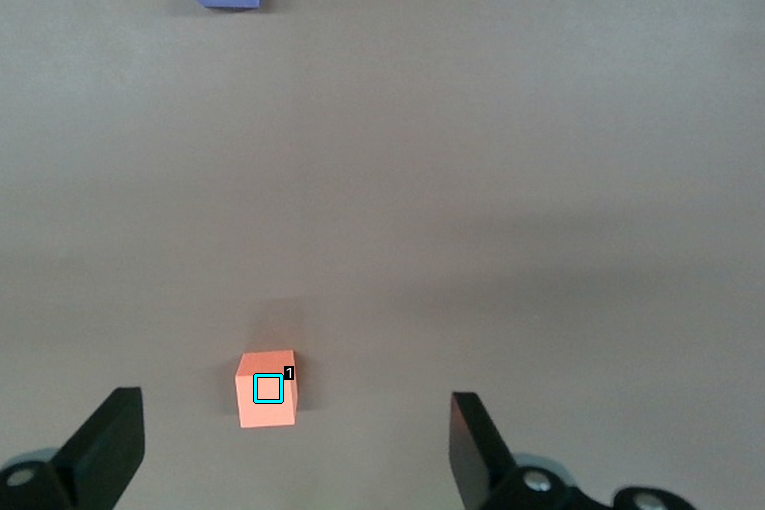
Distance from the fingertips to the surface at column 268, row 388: 44.1 cm.
